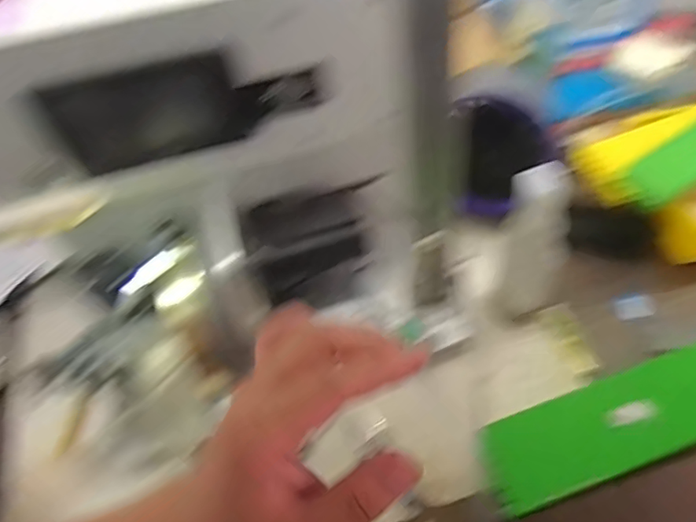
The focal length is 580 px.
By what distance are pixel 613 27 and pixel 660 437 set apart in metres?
0.58

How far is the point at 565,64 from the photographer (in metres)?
0.76

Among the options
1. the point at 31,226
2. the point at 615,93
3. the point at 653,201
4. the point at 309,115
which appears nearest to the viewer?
the point at 31,226

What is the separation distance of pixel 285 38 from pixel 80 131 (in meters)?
0.16

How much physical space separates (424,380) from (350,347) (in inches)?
12.23

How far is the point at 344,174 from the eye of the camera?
582mm

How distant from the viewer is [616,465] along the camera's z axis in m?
0.49

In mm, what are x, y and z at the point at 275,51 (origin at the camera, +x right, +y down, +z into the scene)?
(-50, -152, 423)

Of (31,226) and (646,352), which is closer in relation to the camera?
(31,226)

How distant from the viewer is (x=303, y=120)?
47.9cm

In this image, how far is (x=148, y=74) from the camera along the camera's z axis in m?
0.42

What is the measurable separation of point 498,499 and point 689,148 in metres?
0.41

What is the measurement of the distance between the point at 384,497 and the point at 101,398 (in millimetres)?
376

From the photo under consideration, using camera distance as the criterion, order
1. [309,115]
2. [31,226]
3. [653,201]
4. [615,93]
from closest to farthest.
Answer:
[31,226] < [309,115] < [653,201] < [615,93]

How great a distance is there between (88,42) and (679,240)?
1.869ft

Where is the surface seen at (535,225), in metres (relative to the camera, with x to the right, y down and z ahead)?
(0.165, -0.031, 0.489)

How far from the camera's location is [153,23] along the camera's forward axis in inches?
15.21

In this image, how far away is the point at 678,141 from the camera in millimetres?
583

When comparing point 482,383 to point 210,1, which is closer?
point 210,1

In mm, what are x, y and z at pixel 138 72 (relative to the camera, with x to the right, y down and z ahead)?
(-141, -130, 413)

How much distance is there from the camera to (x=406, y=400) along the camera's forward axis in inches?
21.85

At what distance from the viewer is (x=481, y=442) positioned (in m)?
0.52

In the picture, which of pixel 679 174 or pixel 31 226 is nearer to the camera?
pixel 31 226
